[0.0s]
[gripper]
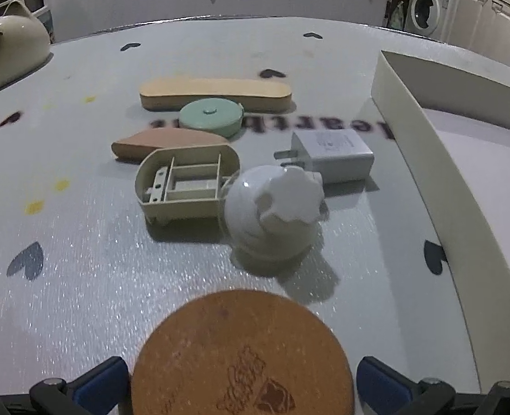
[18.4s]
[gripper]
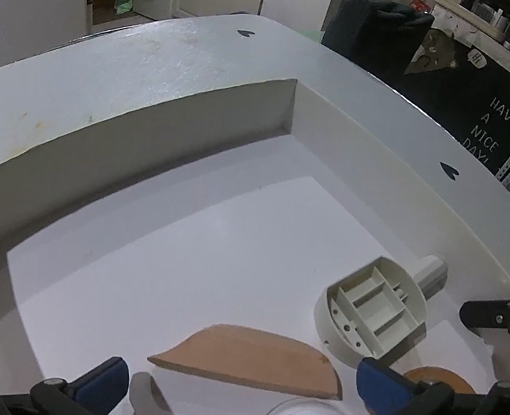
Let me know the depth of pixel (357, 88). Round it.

16 inches

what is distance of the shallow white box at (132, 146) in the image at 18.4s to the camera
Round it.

8 inches

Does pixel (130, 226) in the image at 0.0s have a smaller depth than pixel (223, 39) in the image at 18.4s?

yes

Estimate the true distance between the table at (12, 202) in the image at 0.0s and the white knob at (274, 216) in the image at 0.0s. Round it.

8 inches

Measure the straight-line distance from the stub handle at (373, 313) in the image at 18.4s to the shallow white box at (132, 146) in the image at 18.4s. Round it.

7 inches

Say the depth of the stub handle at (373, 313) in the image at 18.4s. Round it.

7 inches

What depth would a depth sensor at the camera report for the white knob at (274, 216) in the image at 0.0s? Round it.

6 inches

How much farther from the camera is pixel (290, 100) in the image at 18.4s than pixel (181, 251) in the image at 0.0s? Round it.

4 inches

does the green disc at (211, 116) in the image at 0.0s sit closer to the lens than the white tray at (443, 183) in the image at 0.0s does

no

